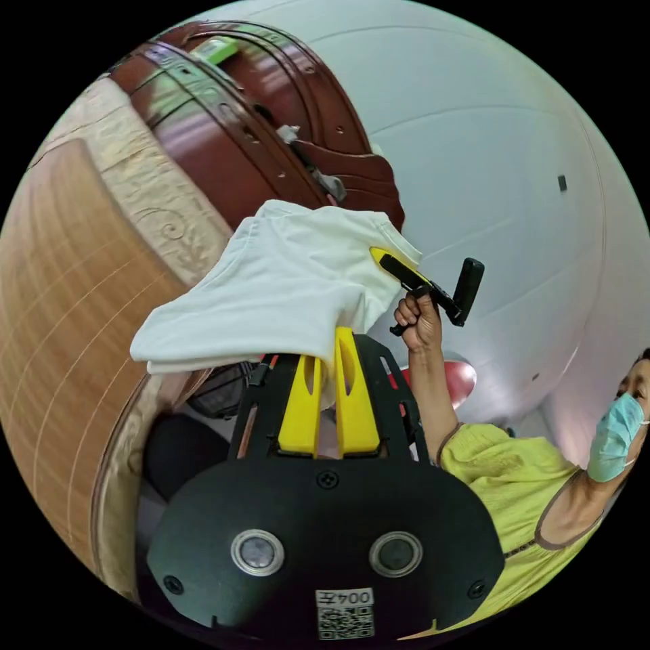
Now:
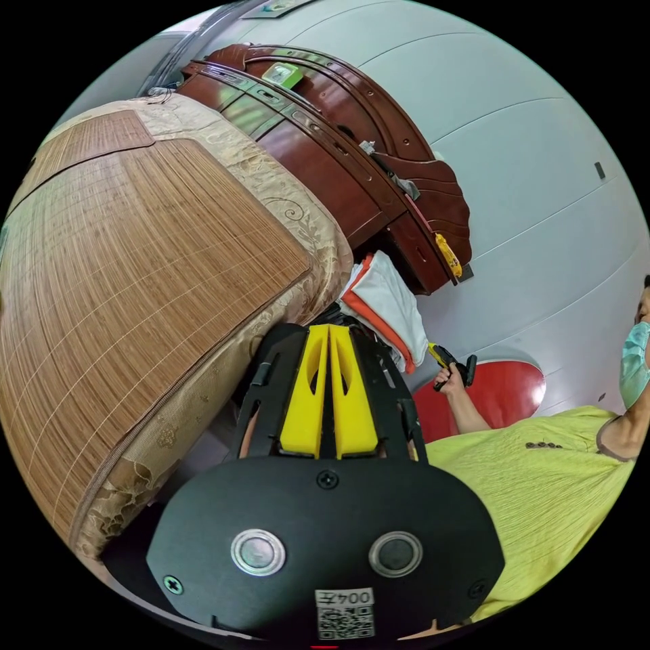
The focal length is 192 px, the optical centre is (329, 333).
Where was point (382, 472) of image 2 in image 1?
on the gripper
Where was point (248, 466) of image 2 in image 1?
on the gripper
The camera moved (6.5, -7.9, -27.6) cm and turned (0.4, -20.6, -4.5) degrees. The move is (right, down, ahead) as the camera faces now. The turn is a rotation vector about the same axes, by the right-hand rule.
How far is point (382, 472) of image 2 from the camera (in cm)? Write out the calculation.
In image 1: it moves with the camera, so can't triangulate
Estimated depth ~ 4.8 cm
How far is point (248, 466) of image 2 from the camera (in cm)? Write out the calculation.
In image 1: it moves with the camera, so can't triangulate
Estimated depth ~ 4.8 cm
